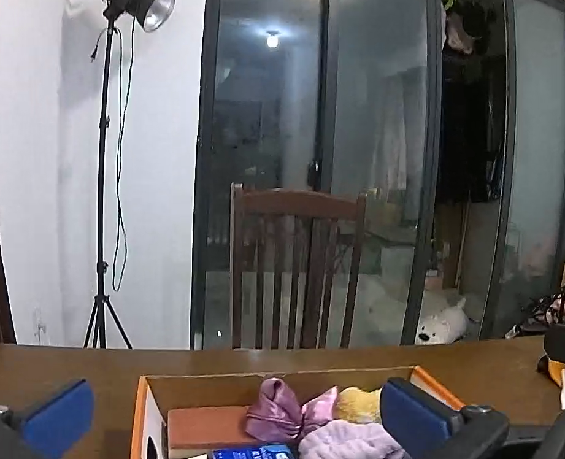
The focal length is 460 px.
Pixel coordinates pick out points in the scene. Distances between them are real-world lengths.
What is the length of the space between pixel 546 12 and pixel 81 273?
9.863 feet

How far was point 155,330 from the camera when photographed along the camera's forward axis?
77.23 inches

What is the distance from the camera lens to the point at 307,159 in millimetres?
2161

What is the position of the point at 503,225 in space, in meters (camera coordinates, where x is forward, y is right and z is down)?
(2.433, 1.280, -0.045)

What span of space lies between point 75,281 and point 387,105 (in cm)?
169.7

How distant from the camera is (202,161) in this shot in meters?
2.006

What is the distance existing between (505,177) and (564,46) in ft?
3.388

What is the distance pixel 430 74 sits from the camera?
7.181ft

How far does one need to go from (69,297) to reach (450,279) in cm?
238.6

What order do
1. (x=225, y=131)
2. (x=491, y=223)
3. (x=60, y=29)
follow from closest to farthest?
(x=60, y=29) → (x=225, y=131) → (x=491, y=223)

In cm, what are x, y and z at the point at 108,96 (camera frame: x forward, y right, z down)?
(172.4, -69.5, -55.6)

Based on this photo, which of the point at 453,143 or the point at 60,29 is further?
the point at 453,143

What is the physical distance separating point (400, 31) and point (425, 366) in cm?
195.9

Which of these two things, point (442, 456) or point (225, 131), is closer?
point (442, 456)

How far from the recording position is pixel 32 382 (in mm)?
515

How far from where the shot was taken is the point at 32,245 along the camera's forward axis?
1436 mm

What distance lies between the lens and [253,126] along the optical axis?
207.8cm

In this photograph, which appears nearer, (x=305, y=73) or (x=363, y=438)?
(x=363, y=438)

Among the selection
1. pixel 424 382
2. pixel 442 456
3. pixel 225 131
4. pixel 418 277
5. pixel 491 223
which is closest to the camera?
pixel 442 456

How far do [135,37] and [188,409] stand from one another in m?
1.723

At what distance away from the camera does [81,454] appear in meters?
0.390

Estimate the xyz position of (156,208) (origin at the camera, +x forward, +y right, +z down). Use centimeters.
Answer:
(188.3, -52.8, -9.4)

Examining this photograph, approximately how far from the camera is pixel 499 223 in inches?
96.41
